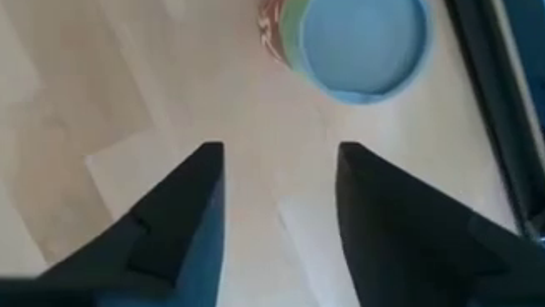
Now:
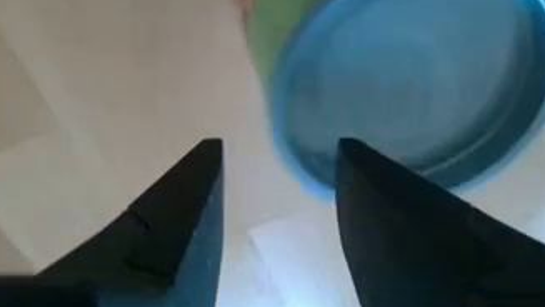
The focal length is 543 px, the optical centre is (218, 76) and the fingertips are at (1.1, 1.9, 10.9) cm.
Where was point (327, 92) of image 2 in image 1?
[316, 63]
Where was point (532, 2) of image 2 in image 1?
out of view
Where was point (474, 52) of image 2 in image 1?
[392, 22]
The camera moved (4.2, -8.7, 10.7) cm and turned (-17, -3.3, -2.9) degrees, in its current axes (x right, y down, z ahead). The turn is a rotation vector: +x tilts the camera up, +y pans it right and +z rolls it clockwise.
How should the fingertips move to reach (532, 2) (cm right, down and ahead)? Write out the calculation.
Match in image 1: out of view, so can't triangulate
Depth: about 11.7 cm
Right of the camera = (x - centre x) * depth / focal length = (532 - 218) * 11.7 / 543 = 6.8 cm
Down from the camera = (y - centre y) * depth / focal length = (2 - 76) * 11.7 / 543 = -1.6 cm
Offset = (right, down, depth) - fingertips = (6.8, -1.6, 11.7) - (1.1, 1.9, 10.9) = (5.7, -3.5, 0.8) cm
Between the fingers? no
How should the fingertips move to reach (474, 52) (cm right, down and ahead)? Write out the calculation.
Match in image 1: (392, 22)
Lens distortion: small
With the camera's turn undone = (392, 22) rotated by (17, 3.3, 2.9) degrees = (449, -143)
Shift in y = -143 - 52 = -195 px
Pixels from centre = -143 - 76 = -219 px
Depth = (focal length * move down - pixels from centre * move ahead) / shift = (543 * (-8.7) - (-219) * 10.7) / (-195) = (-4724.1 - (-2343.3)) / (-195) = -2380.8 / (-195) = 12.2 cm
Right of the camera = (x - centre x) * depth / focal length = (474 - 218) * 12.2 / 543 = 5.8 cm
Down from the camera = (y - centre y) * depth / focal length = (52 - 76) * 12.2 / 543 = -0.5 cm
Offset = (right, down, depth) - fingertips = (5.8, -0.5, 12.2) - (1.1, 1.9, 10.9) = (4.7, -2.4, 1.3) cm
Between the fingers? no
